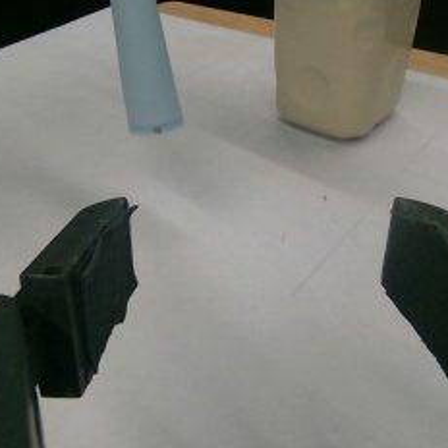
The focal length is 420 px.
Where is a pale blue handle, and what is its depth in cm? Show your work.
Location: (147, 80)
Edges: (120, 61), (167, 52)
Span in the image = √((167 - 120)² + (61 - 52)²) = 48 px
Actual span ≈ 2.5 cm
Distance = focal length × actual span / span in the image = 420 × 2.5 / 48 = 21.9 cm
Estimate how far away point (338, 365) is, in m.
0.189
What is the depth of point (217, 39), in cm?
49.3
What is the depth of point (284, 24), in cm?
28.5
